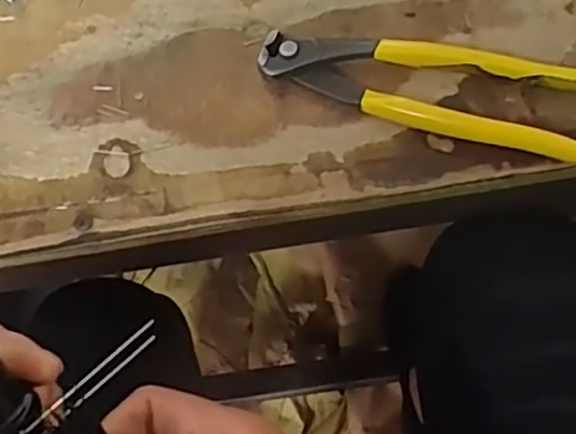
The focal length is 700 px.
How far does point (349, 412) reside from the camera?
916 mm

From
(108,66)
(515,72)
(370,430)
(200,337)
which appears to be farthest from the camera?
(200,337)

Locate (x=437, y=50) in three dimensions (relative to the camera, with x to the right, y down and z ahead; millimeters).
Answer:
(76, -85, 359)

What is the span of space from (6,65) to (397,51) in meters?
0.22

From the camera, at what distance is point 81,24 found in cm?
39.9

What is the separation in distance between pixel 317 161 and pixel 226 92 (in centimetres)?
6.6

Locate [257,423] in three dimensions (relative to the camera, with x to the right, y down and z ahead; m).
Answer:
(-0.011, 0.077, 0.260)

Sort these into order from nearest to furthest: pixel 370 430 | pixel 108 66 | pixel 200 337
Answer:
pixel 108 66 < pixel 370 430 < pixel 200 337

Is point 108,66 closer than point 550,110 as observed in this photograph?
No

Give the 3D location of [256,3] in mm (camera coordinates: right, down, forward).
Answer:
(-18, -119, 393)

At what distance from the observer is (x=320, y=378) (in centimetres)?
87.7

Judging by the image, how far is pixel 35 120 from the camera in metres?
0.38

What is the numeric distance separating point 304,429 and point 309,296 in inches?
7.10

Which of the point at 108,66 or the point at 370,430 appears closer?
the point at 108,66

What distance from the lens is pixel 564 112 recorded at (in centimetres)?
34.7

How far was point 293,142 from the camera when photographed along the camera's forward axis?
35.8 centimetres

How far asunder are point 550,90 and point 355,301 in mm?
590

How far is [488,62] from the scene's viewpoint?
351mm

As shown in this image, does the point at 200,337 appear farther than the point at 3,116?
Yes

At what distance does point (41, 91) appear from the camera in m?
0.39

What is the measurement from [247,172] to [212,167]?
0.02m

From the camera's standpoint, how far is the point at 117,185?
35.8 centimetres

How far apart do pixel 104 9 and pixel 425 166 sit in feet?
0.67
